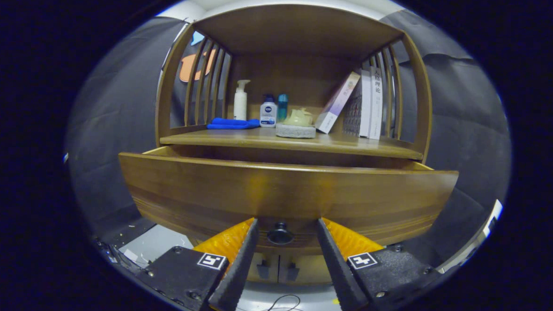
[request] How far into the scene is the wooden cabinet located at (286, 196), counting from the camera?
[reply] about 5.3 inches
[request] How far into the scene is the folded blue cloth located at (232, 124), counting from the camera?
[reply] about 17.4 inches
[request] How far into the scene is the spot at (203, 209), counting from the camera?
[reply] about 6.0 inches
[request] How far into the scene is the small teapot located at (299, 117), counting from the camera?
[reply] about 10.6 inches
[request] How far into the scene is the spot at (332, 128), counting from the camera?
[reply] about 21.4 inches
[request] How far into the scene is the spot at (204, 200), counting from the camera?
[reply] about 5.8 inches
